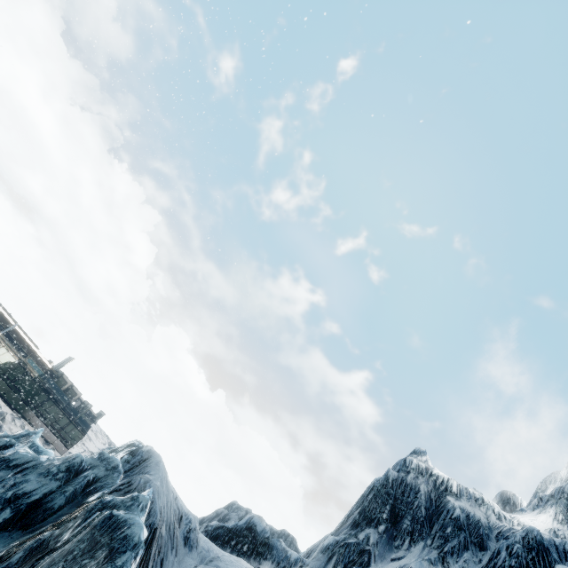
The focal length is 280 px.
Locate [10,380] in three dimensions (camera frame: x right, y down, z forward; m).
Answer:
(-27.72, 9.75, 28.75)

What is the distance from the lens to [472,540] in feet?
53.4

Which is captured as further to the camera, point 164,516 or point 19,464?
point 164,516

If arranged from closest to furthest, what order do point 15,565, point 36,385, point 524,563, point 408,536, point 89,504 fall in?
1. point 15,565
2. point 89,504
3. point 524,563
4. point 408,536
5. point 36,385

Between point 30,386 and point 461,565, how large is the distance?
38962 mm

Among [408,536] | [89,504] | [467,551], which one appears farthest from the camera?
[408,536]

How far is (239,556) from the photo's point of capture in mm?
15148

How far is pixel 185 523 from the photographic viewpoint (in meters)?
9.70

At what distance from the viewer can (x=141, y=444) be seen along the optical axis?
31.8 ft

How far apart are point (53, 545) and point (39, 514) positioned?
3.62 feet

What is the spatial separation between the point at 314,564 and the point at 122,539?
631 inches

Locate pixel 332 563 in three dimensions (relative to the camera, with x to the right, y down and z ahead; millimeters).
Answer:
(2653, 15310, 15578)

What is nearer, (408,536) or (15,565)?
(15,565)

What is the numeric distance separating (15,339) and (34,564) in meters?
36.2

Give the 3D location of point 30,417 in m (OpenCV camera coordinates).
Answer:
(-26.36, 13.90, 29.55)

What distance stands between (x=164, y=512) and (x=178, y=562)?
197 cm

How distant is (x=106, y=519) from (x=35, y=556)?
1073 millimetres

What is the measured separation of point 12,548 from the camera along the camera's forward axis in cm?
508

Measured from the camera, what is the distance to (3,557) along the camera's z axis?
15.9ft

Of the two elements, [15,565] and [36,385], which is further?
[36,385]

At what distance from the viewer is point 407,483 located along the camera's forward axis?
66.8 ft

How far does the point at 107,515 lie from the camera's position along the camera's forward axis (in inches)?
211

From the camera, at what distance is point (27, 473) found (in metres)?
6.22
